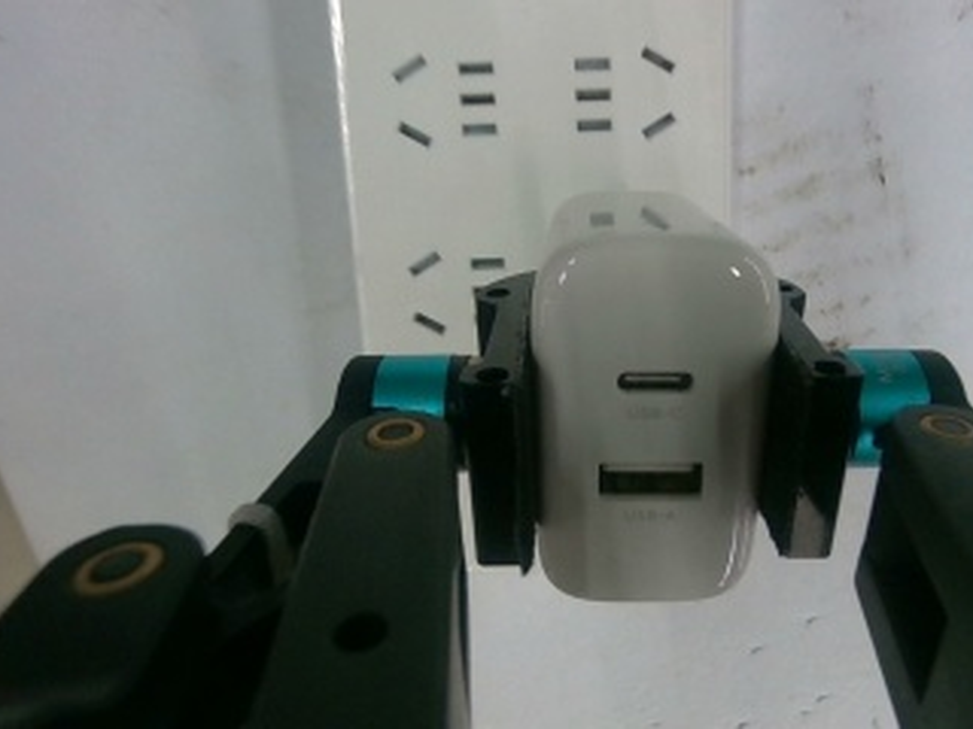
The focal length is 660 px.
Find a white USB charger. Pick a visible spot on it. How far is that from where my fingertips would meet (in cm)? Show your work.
Where the fingertips would meet: at (632, 402), depth ≈ 11.2 cm
White USB charger: at (652, 426), depth ≈ 9.0 cm
Ahead = object depth − fingertip depth = 9.0 − 11.2 = -2.2 cm
Right of the fingertips ≈ 0.1 cm
Down from the fingertips ≈ 0.2 cm
Distance = √(ahead² + right² + down²) = √((-2.2)² + 0.1² + 0.2²) = 2.2 cm
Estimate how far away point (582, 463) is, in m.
0.094
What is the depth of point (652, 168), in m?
0.147
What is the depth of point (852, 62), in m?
0.171
